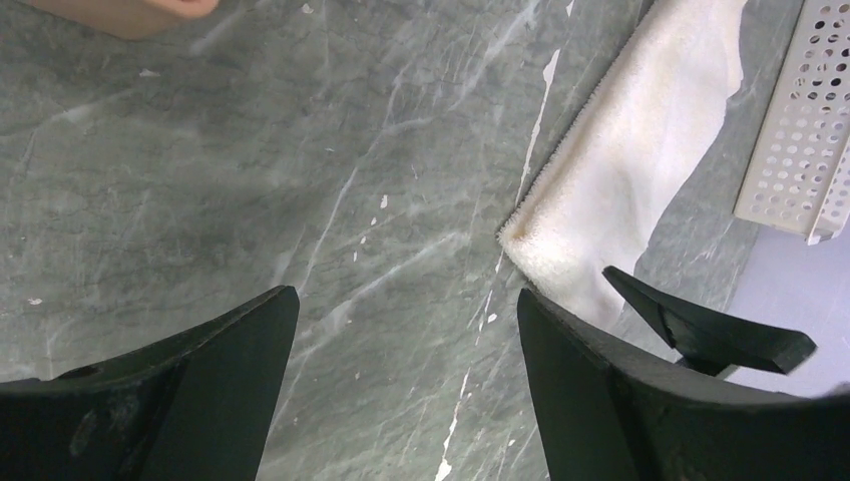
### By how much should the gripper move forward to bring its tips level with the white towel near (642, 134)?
About 18.2cm

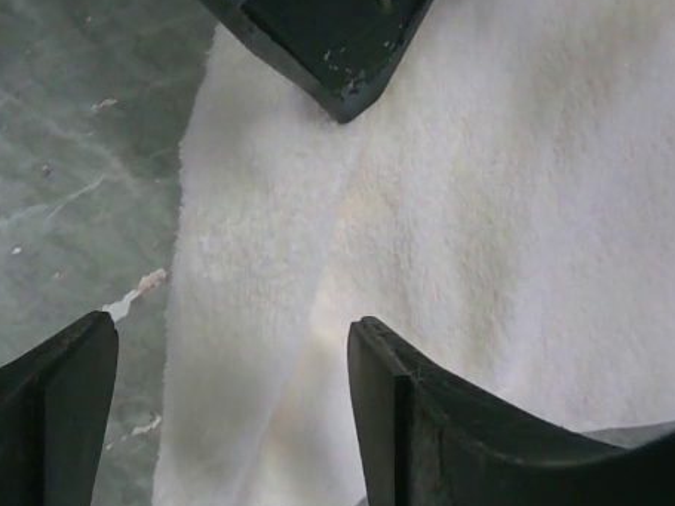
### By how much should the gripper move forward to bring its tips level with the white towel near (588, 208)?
About 5.7cm

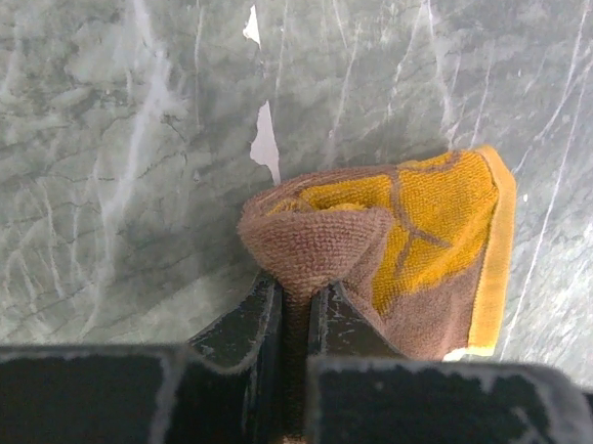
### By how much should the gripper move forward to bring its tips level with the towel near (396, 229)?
About 2.3cm

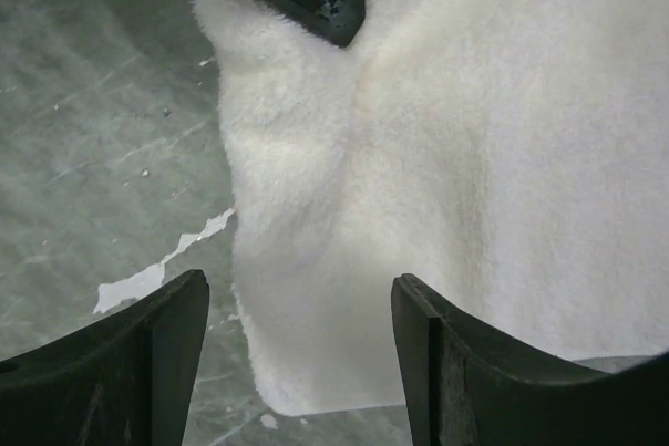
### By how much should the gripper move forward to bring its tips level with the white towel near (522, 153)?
About 4.8cm

